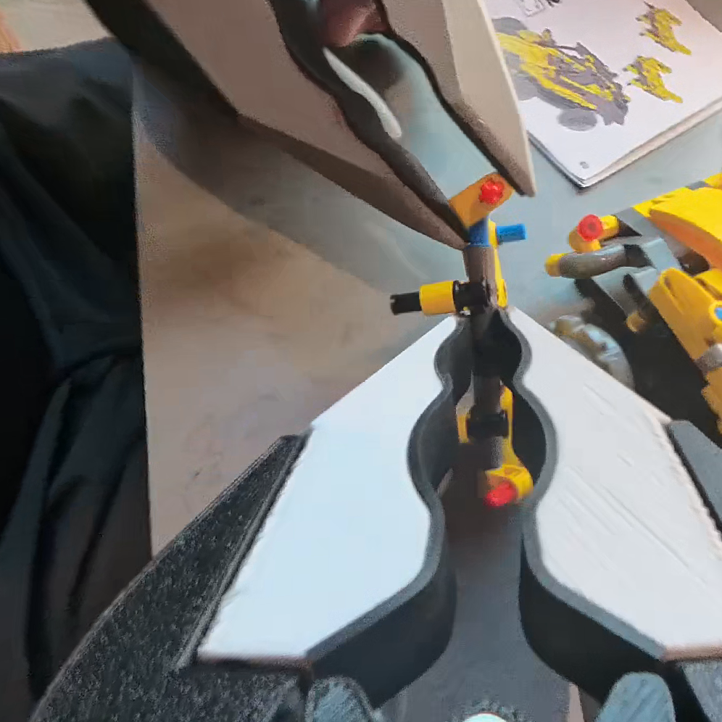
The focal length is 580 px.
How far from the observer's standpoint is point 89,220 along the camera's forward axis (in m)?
0.35

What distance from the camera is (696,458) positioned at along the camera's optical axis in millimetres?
80

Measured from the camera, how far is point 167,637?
0.07 meters

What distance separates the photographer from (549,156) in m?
0.22

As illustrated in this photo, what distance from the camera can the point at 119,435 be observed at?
0.29m

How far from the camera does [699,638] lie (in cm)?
5.7

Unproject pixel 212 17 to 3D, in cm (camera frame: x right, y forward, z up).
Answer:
(-3.1, 15.1, 8.1)

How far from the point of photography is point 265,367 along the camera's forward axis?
0.19 metres

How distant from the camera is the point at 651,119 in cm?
22.7

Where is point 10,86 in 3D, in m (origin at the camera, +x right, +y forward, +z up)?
(-0.178, 0.371, 0.147)

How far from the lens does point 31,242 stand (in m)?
0.33

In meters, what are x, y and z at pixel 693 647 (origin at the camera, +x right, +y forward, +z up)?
(0.037, 0.057, -0.032)
